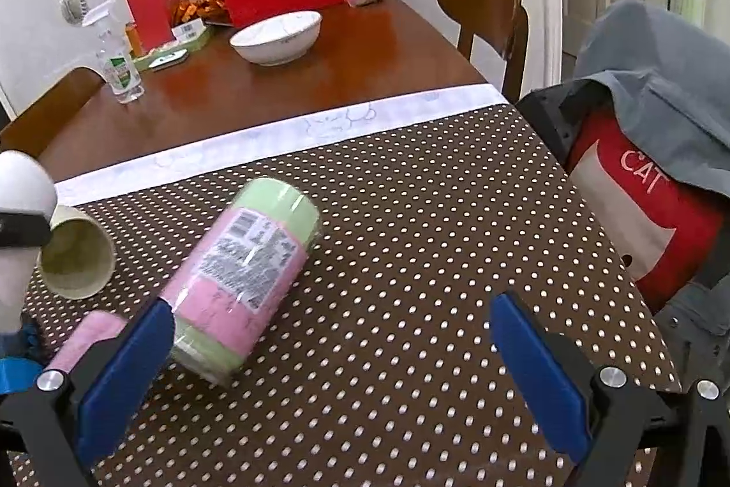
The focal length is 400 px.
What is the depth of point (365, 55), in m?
0.60
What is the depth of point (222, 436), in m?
0.20
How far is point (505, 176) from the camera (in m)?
0.32
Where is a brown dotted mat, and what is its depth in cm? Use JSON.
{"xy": [394, 303], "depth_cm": 25.2}
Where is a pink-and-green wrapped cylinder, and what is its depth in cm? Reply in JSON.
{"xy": [244, 284], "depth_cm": 22.2}
